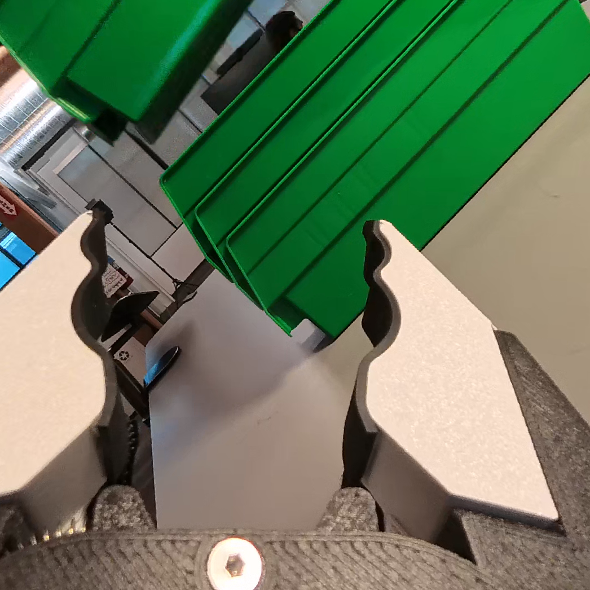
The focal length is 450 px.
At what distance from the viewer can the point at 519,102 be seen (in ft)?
1.010

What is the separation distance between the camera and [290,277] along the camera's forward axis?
277 millimetres

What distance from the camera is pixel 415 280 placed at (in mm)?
108

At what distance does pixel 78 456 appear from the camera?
0.066m

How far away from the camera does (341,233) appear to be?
0.929ft

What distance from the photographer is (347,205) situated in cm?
28.1

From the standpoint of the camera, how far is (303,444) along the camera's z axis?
254 millimetres

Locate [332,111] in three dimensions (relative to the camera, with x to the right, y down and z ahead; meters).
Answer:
(0.019, -0.112, 0.267)

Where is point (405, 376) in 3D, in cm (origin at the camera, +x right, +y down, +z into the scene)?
(1.8, 1.3, 8.4)

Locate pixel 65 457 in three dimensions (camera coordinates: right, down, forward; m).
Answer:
(-0.034, 0.023, 0.064)

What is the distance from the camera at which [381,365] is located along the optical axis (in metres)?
0.086

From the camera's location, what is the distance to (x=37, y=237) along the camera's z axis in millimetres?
2761
